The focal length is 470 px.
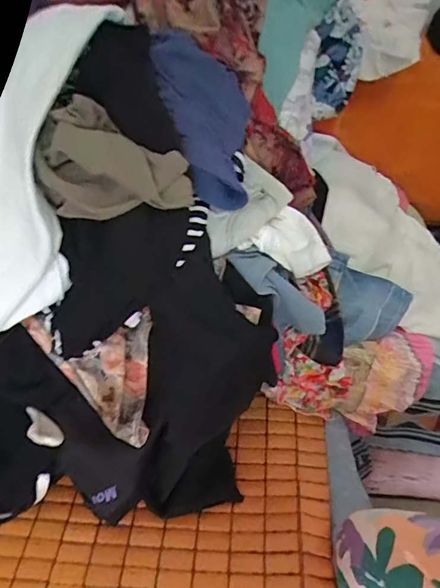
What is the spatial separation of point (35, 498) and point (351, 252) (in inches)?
22.11

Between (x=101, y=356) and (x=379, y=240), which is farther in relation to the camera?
(x=379, y=240)

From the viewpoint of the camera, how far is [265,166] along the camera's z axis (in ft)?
2.205

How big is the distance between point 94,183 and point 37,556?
0.410 metres

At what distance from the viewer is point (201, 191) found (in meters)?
0.552

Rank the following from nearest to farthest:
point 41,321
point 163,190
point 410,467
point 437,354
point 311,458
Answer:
point 163,190 → point 41,321 → point 311,458 → point 437,354 → point 410,467

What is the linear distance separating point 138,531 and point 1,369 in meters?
0.242

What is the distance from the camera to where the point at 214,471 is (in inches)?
22.79

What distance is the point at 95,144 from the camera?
0.439 meters

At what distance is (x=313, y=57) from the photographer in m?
0.721

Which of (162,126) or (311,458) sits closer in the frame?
(162,126)

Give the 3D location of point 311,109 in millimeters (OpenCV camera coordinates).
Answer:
(145, -294, 743)

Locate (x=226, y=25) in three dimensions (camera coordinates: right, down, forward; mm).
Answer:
(9, -373, 649)

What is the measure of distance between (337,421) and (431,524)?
209mm

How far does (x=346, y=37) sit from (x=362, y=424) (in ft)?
1.973

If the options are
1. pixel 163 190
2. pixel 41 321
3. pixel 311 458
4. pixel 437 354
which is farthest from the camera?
pixel 437 354

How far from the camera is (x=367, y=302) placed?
0.709m

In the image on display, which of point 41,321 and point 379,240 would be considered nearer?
point 41,321

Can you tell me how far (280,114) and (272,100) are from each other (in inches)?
1.74

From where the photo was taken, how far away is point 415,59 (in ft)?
2.624

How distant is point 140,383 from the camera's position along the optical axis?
1.736 ft

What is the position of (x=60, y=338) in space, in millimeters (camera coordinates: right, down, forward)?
(-170, 48, 499)

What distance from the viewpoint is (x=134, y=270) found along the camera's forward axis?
0.496 meters
